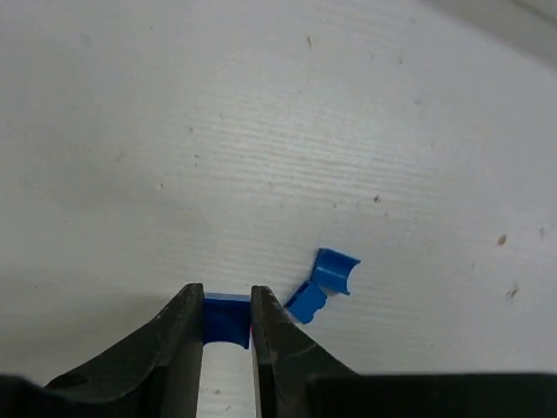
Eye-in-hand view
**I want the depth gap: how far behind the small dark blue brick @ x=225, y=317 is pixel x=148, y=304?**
Roughly 3.5 centimeters farther from the camera.

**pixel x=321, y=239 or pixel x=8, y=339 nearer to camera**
Pretty sure it's pixel x=8, y=339.

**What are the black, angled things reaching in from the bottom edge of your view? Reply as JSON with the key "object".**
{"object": "gripper fingers"}

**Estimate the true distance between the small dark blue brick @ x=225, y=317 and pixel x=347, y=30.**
~13.6 centimeters

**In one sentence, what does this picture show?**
A black gripper with a blue piece between its fingers is above a pale, speckled surface, with other small blue pieces nearby.

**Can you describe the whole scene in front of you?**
My black gripper fingers are at the bottom of the view, with a blue piece between them. Just to the right, more small blue plastic-looking pieces with curved cutouts lie close together. The surface below is pale and scuffed, with scattered dark and brownish marks or specks.

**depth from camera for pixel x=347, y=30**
That's 20.6 centimeters.

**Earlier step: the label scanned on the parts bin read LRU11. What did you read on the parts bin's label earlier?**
LRU11

